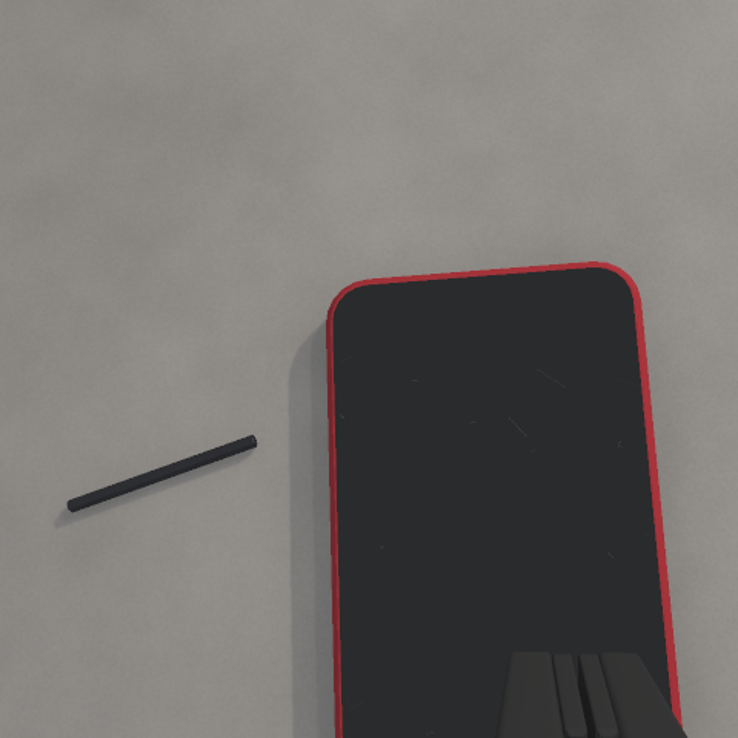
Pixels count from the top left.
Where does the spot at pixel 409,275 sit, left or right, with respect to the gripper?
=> left
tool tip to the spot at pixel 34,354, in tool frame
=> 12.1 cm left; 2.5 cm up; 13.6 cm forward
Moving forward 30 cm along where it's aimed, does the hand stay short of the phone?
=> no
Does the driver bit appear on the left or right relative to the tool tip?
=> left
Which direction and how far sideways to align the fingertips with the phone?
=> 0.9 cm left
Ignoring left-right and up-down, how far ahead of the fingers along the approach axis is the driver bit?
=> roughly 12.0 cm
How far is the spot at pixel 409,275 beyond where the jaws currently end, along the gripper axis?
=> roughly 12.9 cm
